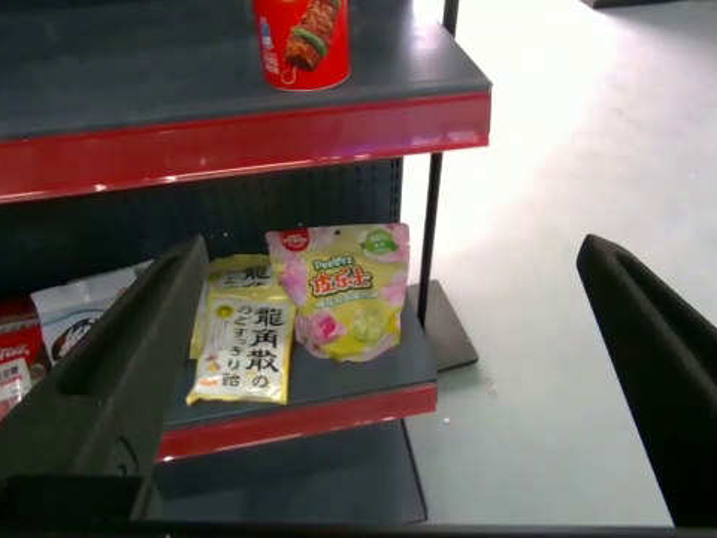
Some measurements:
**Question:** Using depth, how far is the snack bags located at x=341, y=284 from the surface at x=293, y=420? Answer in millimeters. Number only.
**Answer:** 199

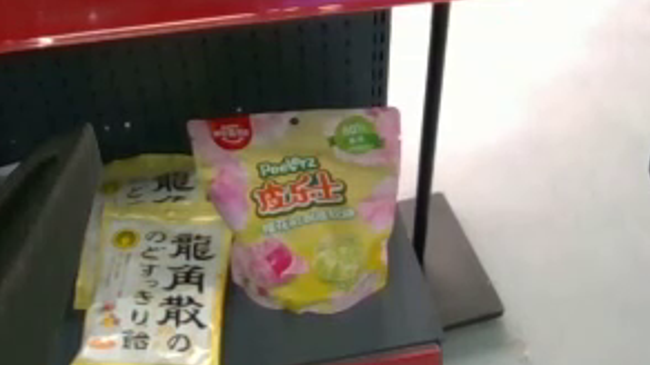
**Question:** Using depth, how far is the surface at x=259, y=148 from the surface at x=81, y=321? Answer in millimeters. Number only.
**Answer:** 257

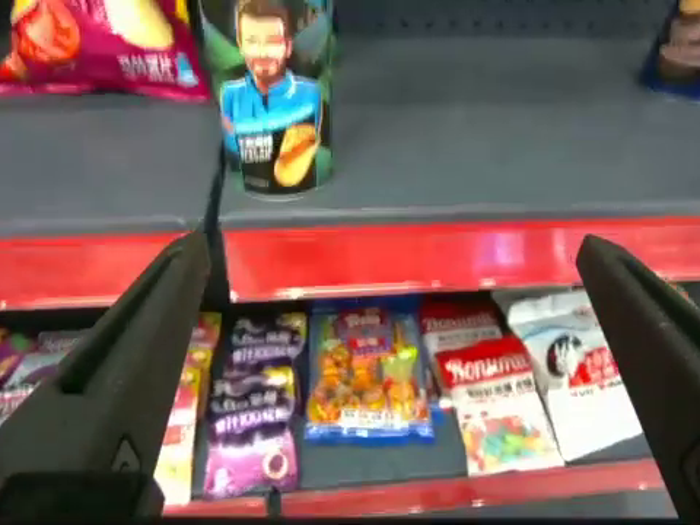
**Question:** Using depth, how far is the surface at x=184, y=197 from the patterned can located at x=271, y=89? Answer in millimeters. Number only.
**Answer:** 88

